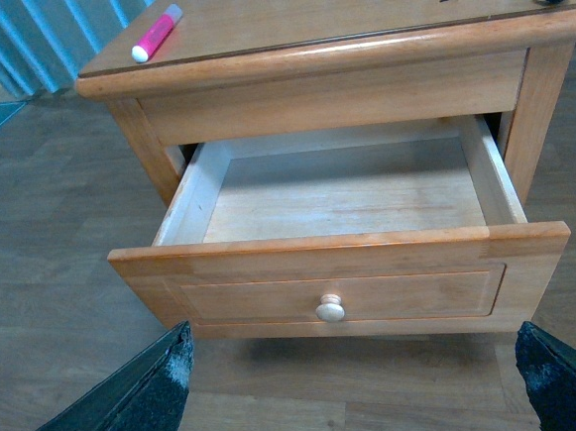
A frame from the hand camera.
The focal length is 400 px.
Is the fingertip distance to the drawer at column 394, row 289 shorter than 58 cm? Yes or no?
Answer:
Yes.
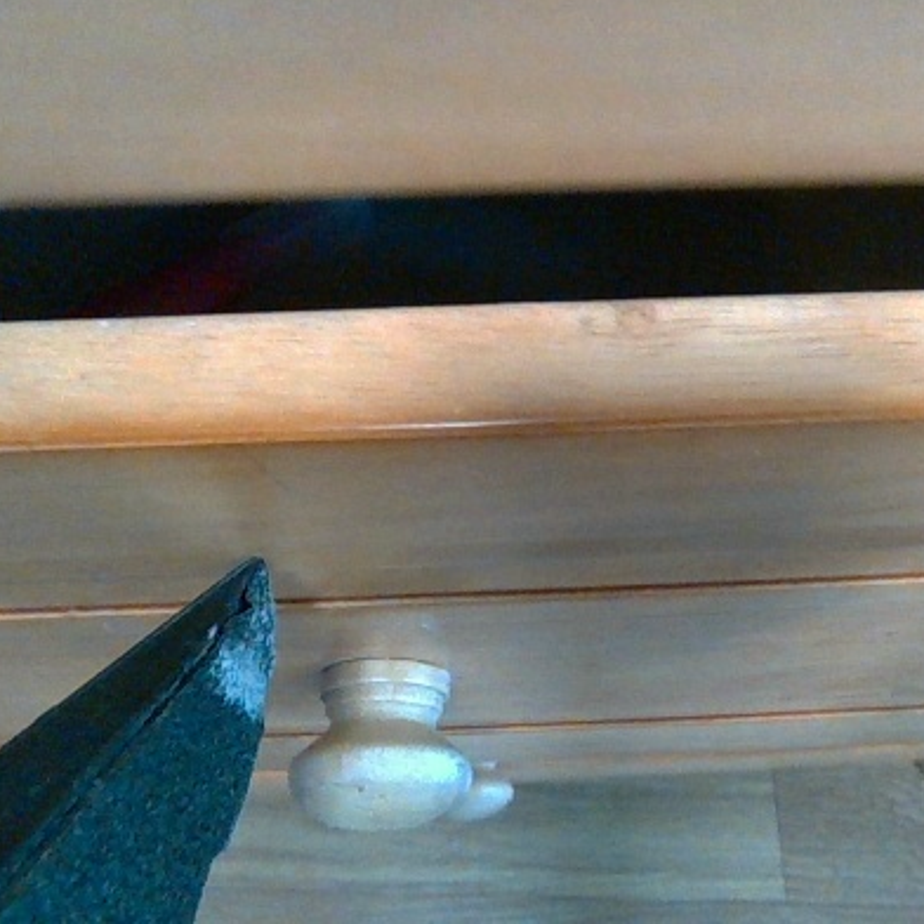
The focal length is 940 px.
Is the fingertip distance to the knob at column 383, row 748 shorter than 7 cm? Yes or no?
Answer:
Yes.
